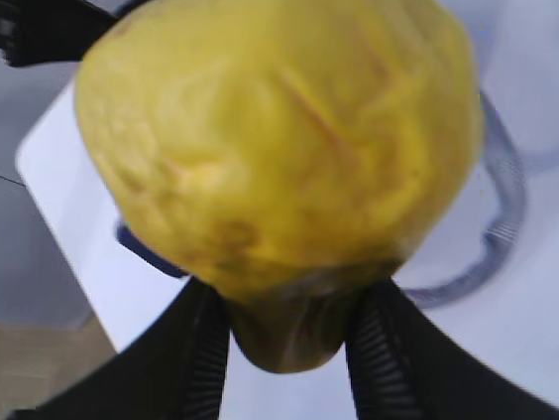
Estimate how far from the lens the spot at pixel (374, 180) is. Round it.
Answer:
8 cm.
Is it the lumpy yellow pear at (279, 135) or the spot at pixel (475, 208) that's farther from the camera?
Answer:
The spot at pixel (475, 208).
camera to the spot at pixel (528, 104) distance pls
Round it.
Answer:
37 cm.
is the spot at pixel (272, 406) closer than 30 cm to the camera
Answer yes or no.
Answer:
No.
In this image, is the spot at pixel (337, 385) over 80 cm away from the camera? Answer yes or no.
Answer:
No.
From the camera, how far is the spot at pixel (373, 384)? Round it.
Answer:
9 cm.
